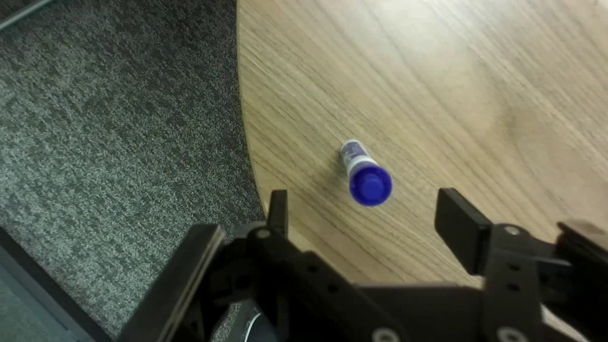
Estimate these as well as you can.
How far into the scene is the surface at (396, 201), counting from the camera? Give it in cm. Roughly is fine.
26 cm.
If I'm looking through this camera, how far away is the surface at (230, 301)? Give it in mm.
117 mm.
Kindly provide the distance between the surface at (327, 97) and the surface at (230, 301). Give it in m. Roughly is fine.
0.17 m.
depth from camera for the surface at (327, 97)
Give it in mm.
254 mm.
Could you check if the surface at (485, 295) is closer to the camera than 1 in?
No.
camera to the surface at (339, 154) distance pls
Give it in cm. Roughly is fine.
26 cm.
